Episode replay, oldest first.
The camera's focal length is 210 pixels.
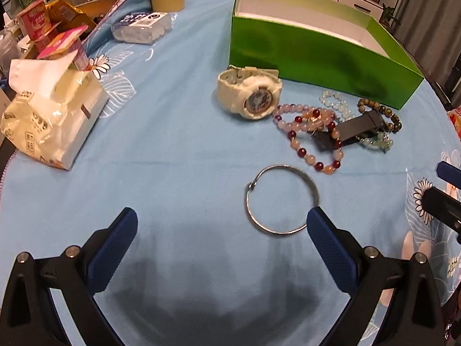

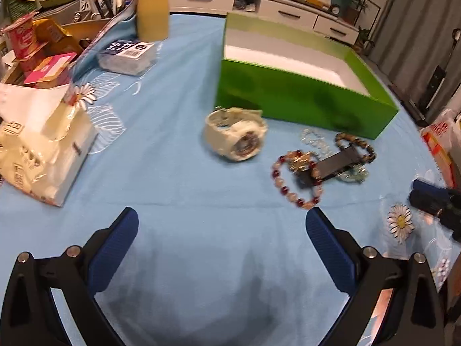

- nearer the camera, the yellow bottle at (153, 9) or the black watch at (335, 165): The black watch
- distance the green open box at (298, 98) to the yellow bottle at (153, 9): 31.3 centimetres
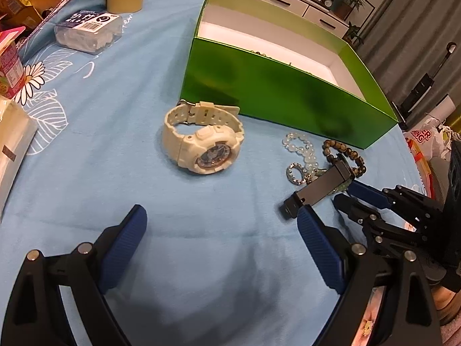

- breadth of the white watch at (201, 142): 6.1 centimetres
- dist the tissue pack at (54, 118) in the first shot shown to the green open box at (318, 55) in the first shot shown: 27.4 centimetres
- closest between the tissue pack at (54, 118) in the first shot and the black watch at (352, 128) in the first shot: The tissue pack
